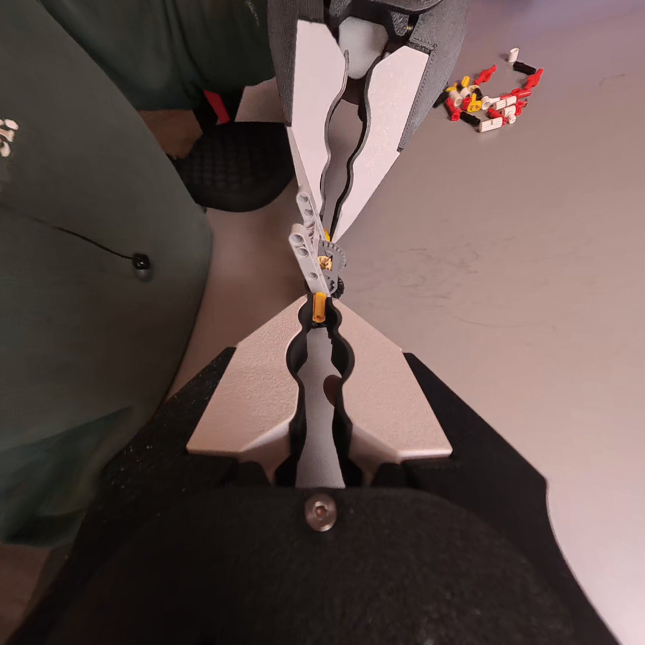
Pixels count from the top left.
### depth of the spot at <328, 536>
The depth is 4.7 cm.

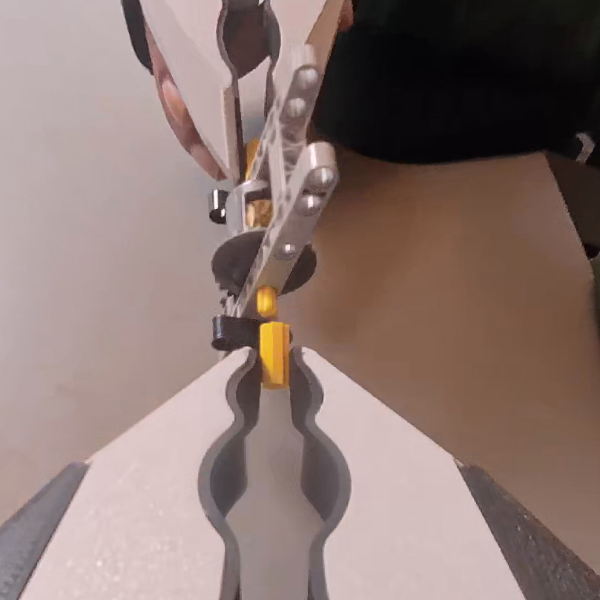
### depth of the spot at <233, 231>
The depth is 17.5 cm.

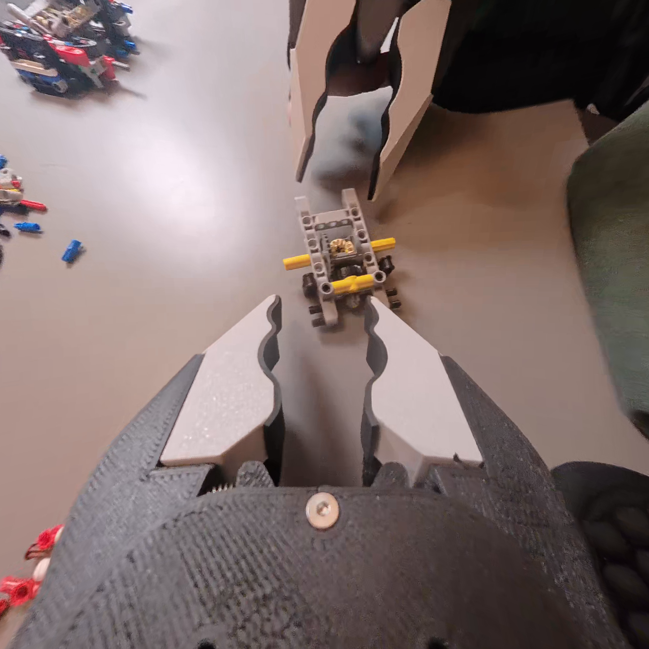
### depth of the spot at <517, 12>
The depth is 22.9 cm.

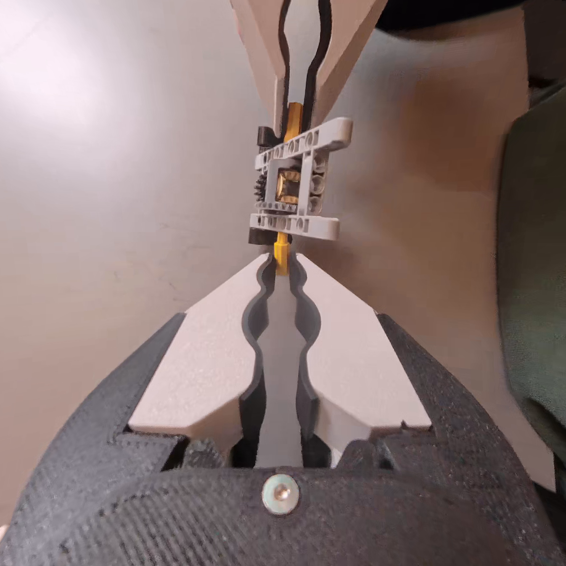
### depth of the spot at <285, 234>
The depth is 14.5 cm.

